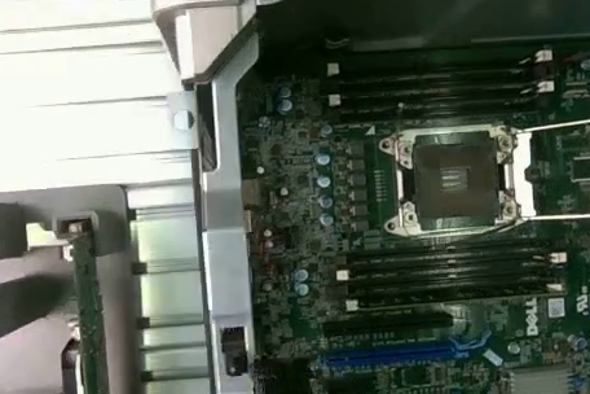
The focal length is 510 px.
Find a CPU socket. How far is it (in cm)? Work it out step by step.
Pixel: (453, 171)
Edges: (396, 183), (511, 176)
Span in pixels = √((511 - 396)² + (183 - 176)²) = 115 px
Actual span ≈ 7.9 cm
Distance from the camera = focal length × actual span / span in pixels = 510 × 7.9 / 115 = 35.0 cm
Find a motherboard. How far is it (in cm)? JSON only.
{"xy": [450, 208], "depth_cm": 35.1}
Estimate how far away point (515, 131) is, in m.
0.35
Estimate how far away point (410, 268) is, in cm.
35.1
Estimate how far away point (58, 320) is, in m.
0.36
